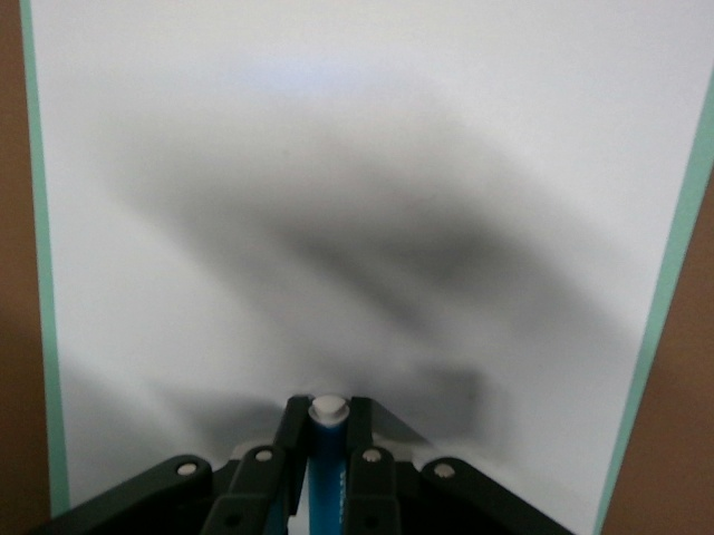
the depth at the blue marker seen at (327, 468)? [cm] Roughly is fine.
14
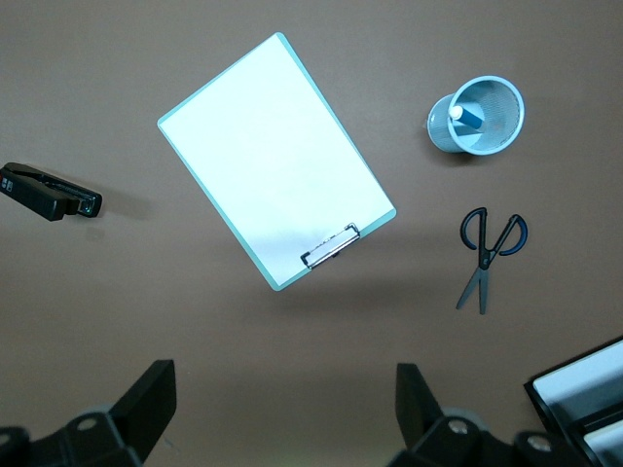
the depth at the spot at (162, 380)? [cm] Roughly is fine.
14
